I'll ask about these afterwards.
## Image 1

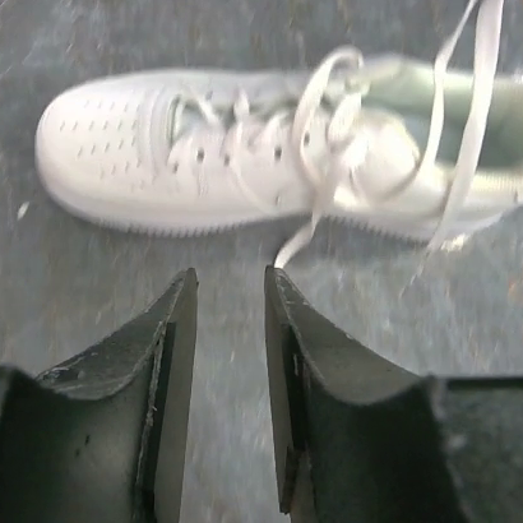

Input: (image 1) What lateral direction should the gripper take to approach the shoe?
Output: Left
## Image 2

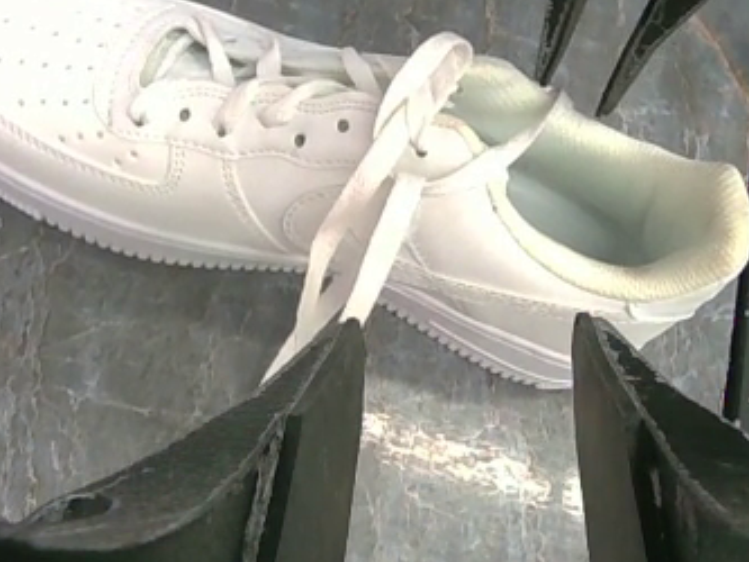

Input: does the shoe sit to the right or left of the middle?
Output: Left
